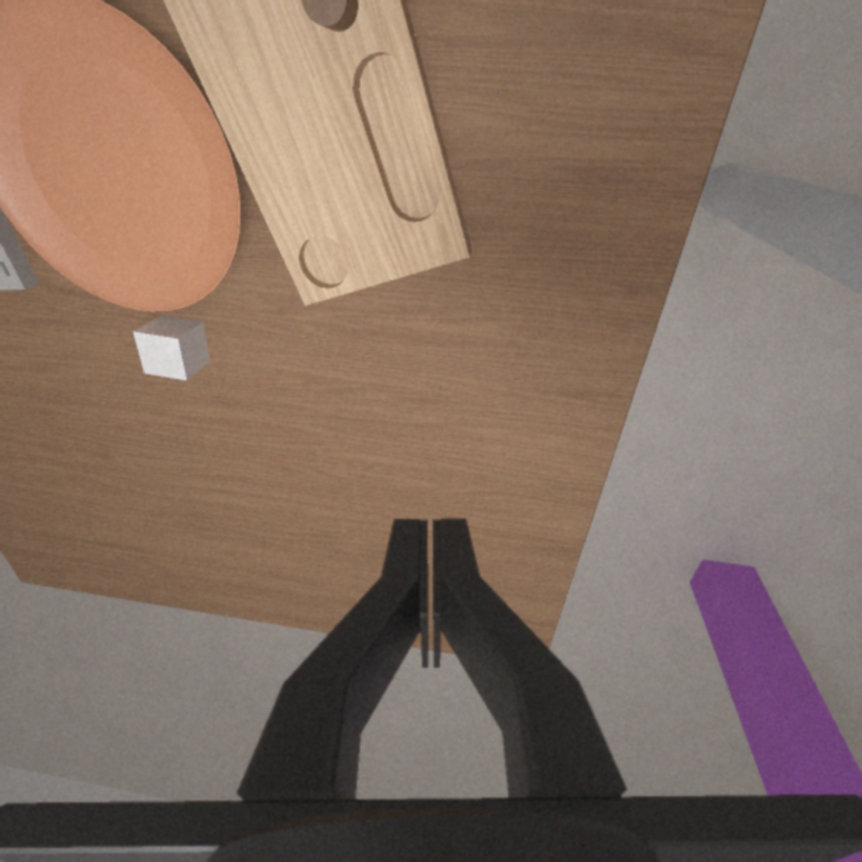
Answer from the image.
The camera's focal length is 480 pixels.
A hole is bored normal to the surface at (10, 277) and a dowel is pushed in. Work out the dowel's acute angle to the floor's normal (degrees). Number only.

5

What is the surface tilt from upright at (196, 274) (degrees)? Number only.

68

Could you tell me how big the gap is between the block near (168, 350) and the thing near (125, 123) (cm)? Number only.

1.0

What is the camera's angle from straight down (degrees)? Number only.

35

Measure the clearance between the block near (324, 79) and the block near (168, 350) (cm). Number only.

11.2

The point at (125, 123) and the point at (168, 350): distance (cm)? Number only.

16.5

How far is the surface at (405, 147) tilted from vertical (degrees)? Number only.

90

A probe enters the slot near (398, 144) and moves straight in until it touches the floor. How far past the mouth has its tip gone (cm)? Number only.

1.6

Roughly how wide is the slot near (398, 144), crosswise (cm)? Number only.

3.6

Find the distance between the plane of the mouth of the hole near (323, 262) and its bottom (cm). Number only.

1.1

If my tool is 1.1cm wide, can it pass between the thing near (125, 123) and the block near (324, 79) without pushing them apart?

nope

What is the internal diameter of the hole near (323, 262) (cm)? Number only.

3.9

